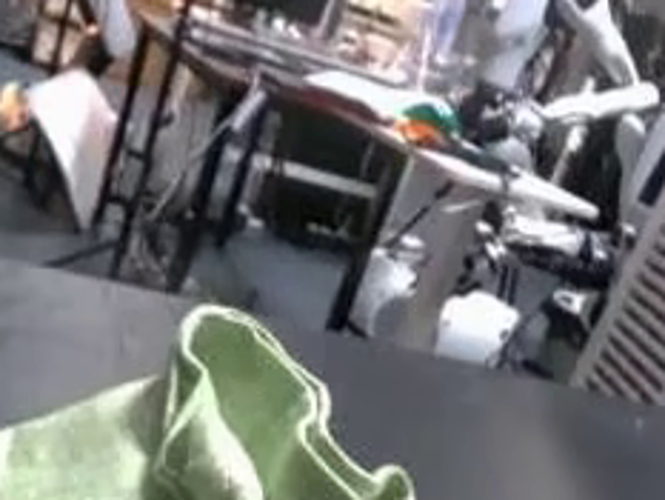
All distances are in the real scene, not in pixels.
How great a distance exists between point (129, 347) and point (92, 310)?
1.83 inches

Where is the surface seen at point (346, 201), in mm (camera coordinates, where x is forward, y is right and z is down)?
(4290, 50, -209)

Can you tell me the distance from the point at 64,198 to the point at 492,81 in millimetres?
1577

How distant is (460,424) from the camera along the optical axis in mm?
609

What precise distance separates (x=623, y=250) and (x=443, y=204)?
1.082 ft

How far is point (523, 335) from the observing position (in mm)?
3523

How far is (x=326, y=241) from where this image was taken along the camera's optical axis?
422.0 cm

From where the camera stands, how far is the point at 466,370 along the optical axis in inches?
27.87

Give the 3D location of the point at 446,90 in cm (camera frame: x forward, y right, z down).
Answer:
(323.3, 36.3, -51.9)

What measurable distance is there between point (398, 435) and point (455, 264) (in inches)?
53.17

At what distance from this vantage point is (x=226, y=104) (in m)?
2.380

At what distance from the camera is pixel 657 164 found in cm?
205.5

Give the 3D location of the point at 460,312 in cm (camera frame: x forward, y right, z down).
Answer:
(305.9, 39.9, 20.6)

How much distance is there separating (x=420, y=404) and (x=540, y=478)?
0.290 ft

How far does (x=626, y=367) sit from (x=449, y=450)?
3.572 ft

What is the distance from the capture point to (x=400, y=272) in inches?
122.11

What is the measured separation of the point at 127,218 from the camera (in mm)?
2383

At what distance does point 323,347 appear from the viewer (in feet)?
2.115
